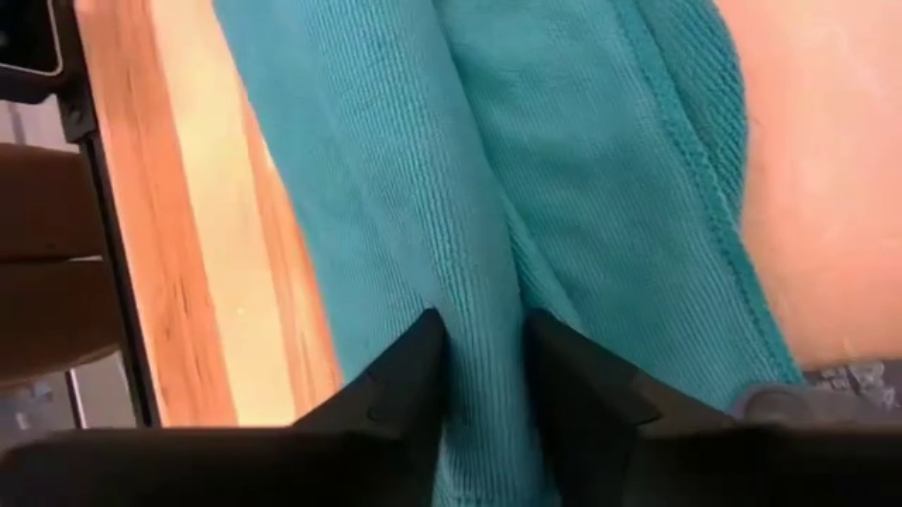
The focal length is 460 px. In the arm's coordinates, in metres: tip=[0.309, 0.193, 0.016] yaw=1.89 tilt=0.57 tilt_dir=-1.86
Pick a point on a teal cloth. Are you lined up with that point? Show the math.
Teal cloth: at (505, 134)
Spot straight below the gripper: (493, 333)
Gap right in the picture ≈ -0.001 m
Gap up in the picture ≈ 0.049 m
Picture right, in the arm's axes = (cos(yaw), sin(yaw)) = (cos(1.89), sin(1.89)) = (-0.314, 0.949)
Picture up, in the arm's axes = (-sin(yaw), cos(yaw)) = (-0.949, -0.314)
Move = gap right × picture right + gap up × picture up = -0.001 × (-0.314, 0.949) + 0.049 × (-0.949, -0.314) = (-0.046, -0.016) m
Target = tip + move = (0.309, 0.193) + (-0.046, -0.016) = (0.263, 0.177) m
Length of the move = √((-0.046)² + (-0.016)²) = 0.049 m
Lined up (within 0.02 m)? 0.049 ≥ 0.02, so no
